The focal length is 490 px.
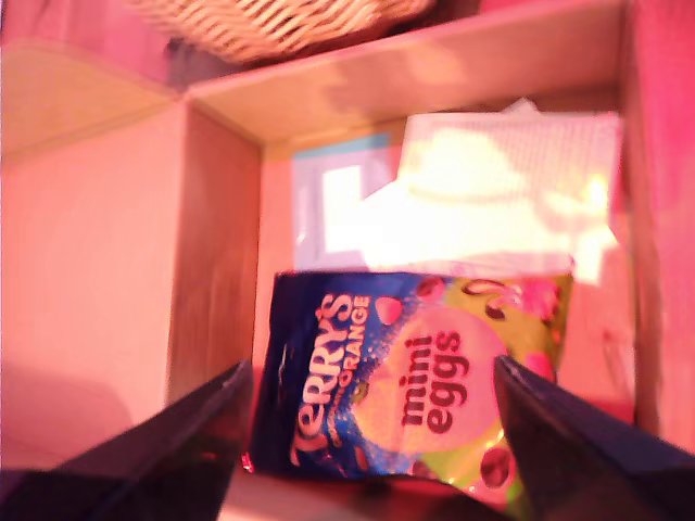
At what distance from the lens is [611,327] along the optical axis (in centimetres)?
21.1

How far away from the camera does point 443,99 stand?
23.9 centimetres

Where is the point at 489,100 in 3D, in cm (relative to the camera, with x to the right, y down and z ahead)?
(6.4, -8.0, 23.6)

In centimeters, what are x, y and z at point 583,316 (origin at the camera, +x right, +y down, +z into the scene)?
(10.0, 2.2, 21.5)

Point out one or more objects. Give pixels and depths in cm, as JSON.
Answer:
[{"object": "white bag", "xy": [489, 195], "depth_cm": 23.7}, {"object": "navy bag", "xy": [407, 384], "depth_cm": 21.4}]

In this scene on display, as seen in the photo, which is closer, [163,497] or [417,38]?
[163,497]

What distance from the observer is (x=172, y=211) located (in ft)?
0.787

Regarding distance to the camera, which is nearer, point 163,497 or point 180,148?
point 163,497

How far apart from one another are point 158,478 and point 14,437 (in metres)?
0.268

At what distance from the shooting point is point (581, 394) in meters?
0.212

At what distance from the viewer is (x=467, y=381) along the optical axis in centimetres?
20.2

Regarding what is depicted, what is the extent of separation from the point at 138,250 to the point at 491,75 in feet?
0.618

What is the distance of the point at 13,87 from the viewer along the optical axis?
240 millimetres

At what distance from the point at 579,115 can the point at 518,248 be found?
66mm

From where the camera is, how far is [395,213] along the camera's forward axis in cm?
25.7

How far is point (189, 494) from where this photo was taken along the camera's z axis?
96 millimetres

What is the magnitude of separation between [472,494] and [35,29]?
49.4cm

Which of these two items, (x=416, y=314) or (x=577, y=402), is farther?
(x=416, y=314)
